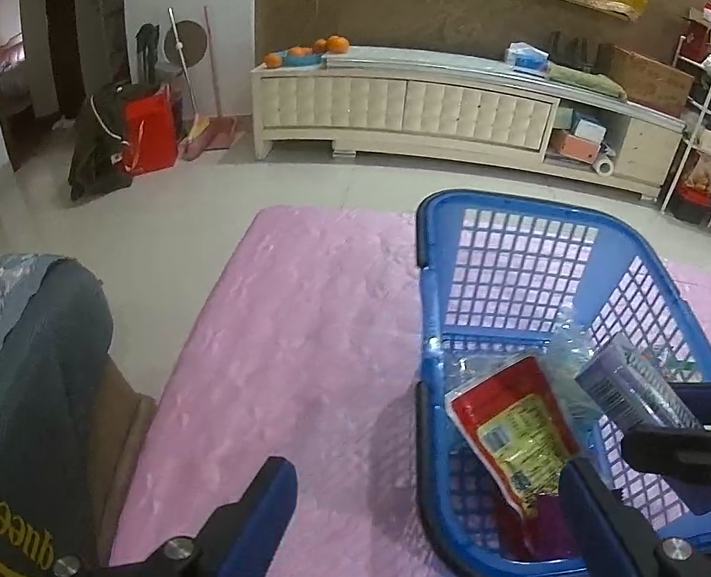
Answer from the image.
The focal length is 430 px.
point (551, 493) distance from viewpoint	21.8 centimetres
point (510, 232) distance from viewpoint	29.8 centimetres
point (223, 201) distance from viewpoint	137.2 centimetres
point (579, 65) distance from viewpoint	138.7 centimetres
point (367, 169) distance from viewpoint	151.7 centimetres
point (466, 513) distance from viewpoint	23.5 centimetres
